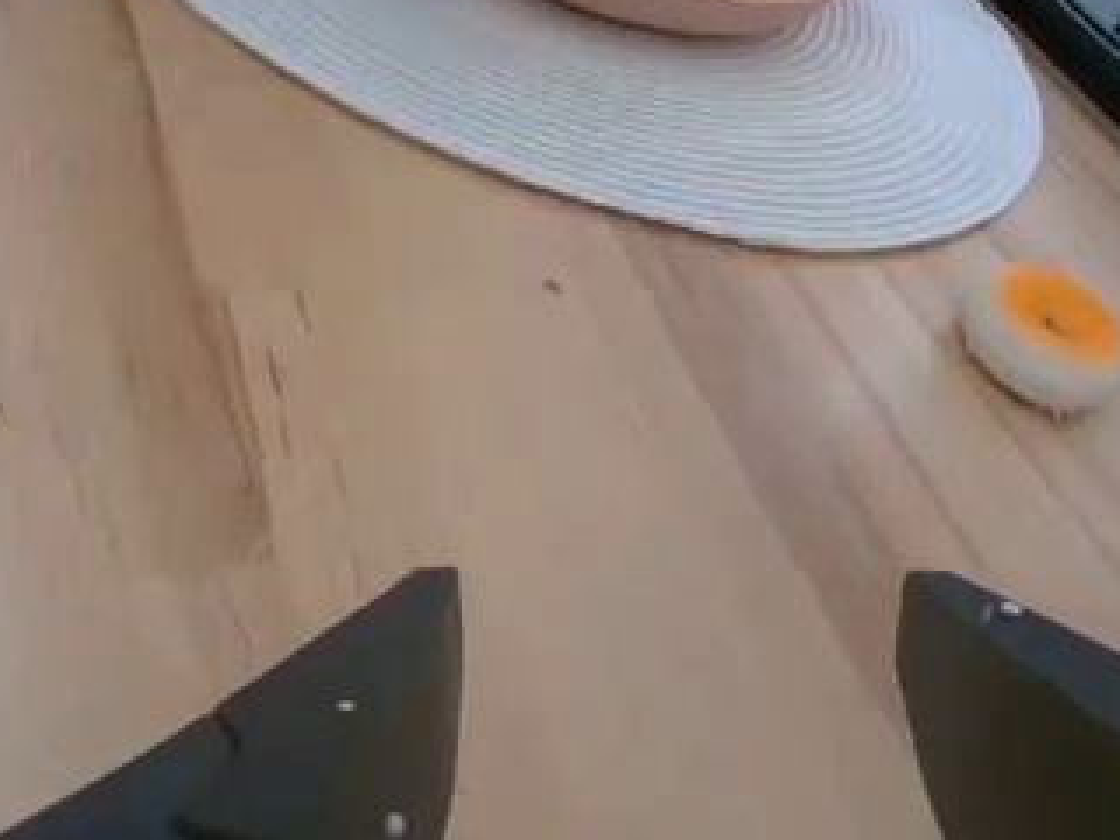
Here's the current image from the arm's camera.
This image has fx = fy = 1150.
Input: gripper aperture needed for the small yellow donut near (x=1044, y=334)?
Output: 0.046 meters.
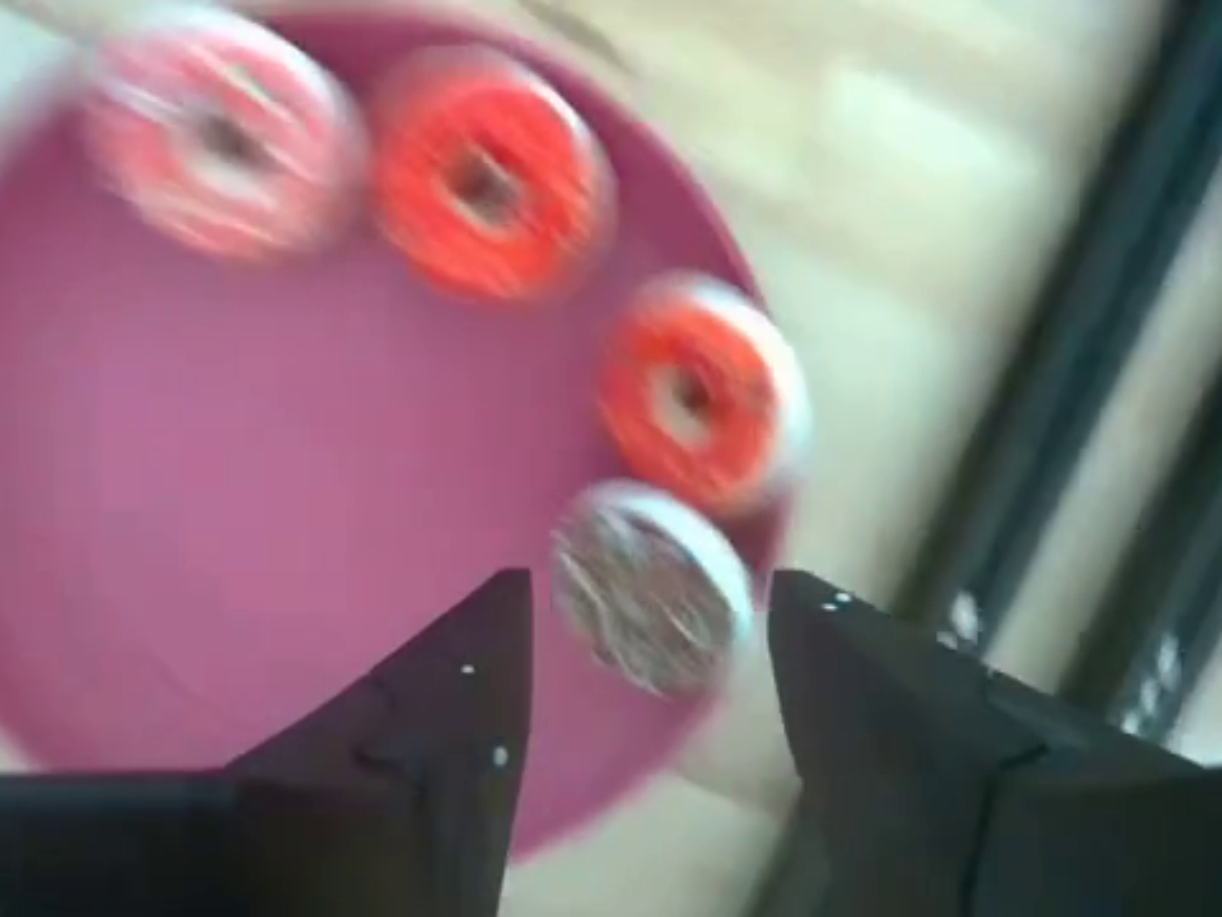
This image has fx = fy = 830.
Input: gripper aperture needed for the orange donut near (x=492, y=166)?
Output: 0.051 meters.
